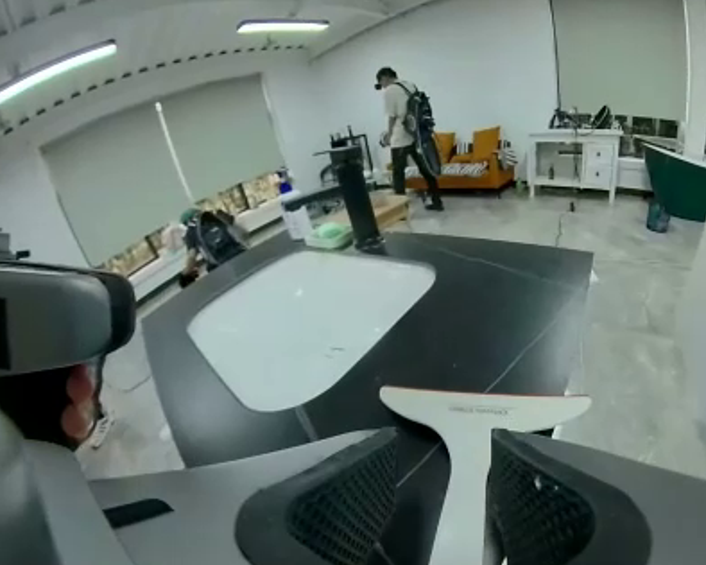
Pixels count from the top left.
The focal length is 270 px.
nearer item, point 402,305 vs point 524,239 = point 402,305
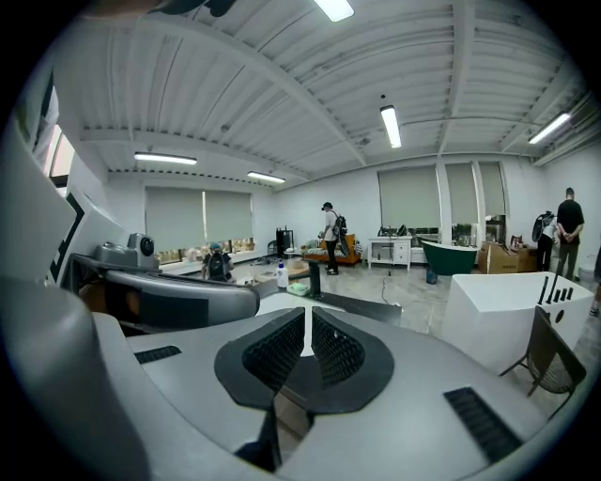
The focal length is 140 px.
nearer item, point 371,128 vs point 384,209 = point 371,128
